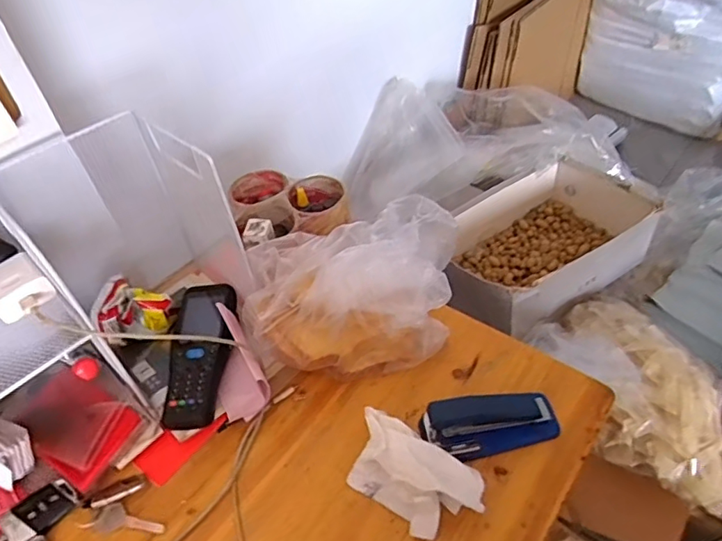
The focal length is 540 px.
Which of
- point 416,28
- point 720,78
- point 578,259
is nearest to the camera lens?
point 578,259

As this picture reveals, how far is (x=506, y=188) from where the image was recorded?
1036mm

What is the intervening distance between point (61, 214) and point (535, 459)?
55.3 cm

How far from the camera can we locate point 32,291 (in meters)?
0.489

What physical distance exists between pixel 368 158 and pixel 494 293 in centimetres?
50.6

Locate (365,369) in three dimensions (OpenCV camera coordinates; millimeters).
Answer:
(5, 107, 585)

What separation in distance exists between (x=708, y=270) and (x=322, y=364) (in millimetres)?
757

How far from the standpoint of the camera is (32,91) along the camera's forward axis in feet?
1.695

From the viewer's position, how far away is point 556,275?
930 mm

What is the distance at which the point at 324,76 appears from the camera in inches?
45.17

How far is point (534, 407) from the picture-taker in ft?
1.706

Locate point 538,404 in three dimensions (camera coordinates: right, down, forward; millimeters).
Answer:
(173, 130, 526)

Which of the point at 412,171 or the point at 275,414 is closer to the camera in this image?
the point at 275,414

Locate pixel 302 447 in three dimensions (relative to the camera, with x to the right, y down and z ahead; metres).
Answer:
(-0.059, 0.180, 0.550)

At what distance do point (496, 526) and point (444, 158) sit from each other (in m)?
0.781

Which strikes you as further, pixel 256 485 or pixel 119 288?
pixel 119 288

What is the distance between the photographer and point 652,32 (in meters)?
1.602

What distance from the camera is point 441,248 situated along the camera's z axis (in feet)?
1.868

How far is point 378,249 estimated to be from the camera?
543 millimetres

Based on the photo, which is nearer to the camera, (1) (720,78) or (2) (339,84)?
(2) (339,84)

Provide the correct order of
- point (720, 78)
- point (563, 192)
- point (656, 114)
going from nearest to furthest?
point (563, 192)
point (720, 78)
point (656, 114)

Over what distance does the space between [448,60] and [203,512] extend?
1.216m

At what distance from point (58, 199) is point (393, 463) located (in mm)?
445
